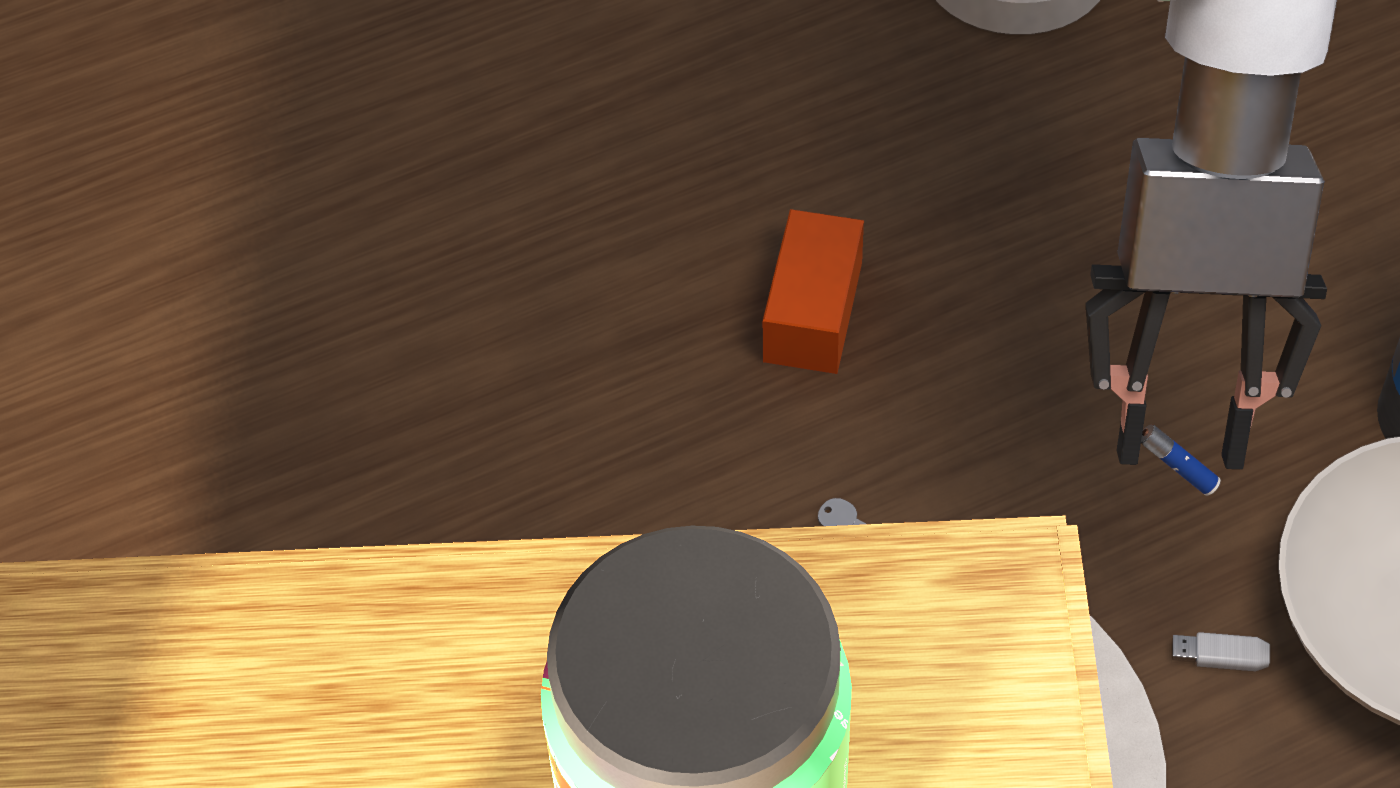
(1) the depth at the battery at (1179, 460)? No need to be exact. Answer in a sentence.
Solution: Seen from the camera, the battery at (1179, 460) lies at a depth of 1.2 meters.
(2) the depth at point (1369, 477)? No need to be exact. Answer in a sentence.
Solution: Seen from the camera, point (1369, 477) lies at a depth of 1.3 meters.
(3) the depth at the USB stick at (1222, 651)? No need to be exact. Answer in a sentence.
Solution: Seen from the camera, the USB stick at (1222, 651) lies at a depth of 1.3 meters.
(4) the depth at the block at (813, 291)? No need to be exact. Answer in a sentence.
Solution: Seen from the camera, the block at (813, 291) lies at a depth of 1.4 meters.
(5) the depth at point (110, 401)? No need to be exact. Answer in a sentence.
Solution: Seen from the camera, point (110, 401) lies at a depth of 1.4 meters.
(6) the depth at point (11, 546)? No need to be exact. Answer in a sentence.
Solution: Seen from the camera, point (11, 546) lies at a depth of 1.3 meters.
